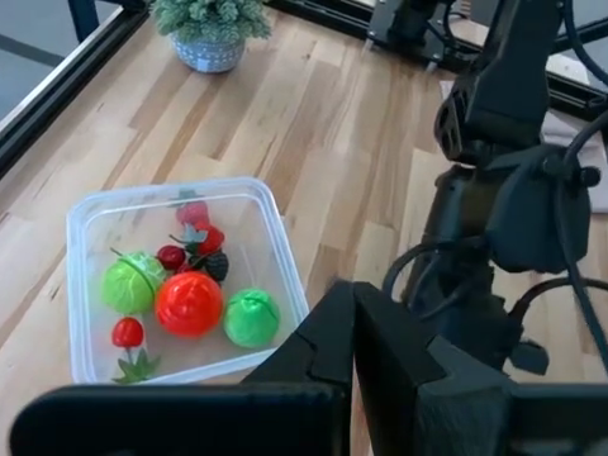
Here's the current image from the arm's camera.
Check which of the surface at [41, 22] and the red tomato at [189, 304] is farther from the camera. The surface at [41, 22], I'd say.
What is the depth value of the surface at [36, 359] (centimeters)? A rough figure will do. That's 33 cm.
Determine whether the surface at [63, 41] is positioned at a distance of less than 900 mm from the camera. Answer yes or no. No.
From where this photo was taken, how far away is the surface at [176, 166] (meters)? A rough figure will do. I'd estimate 0.46 m.
